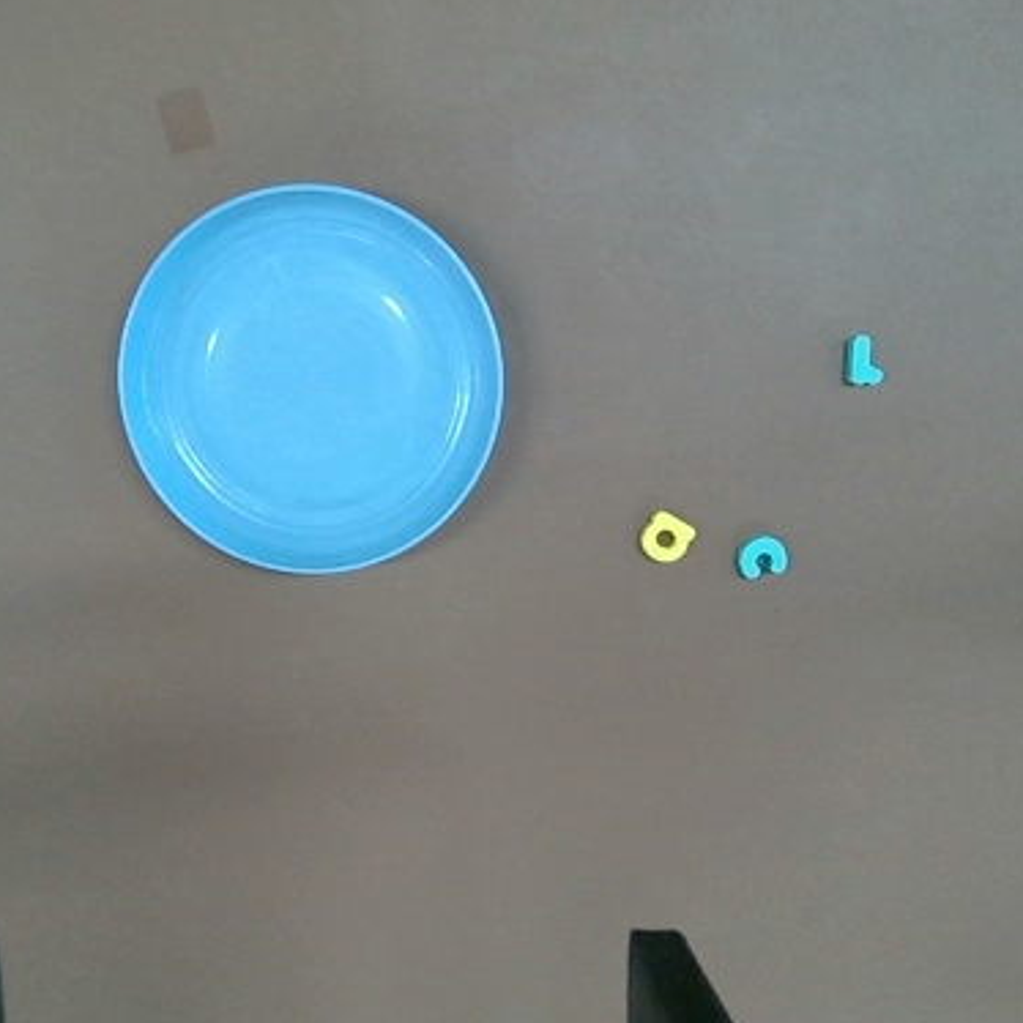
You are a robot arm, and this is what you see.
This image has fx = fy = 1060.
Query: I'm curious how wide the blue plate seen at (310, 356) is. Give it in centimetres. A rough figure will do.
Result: 20 cm
